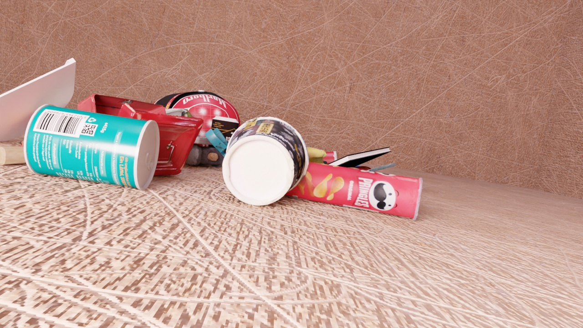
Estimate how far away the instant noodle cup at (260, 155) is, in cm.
64.6
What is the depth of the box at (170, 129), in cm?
73.7
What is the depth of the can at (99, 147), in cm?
58.4
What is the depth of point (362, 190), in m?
0.68
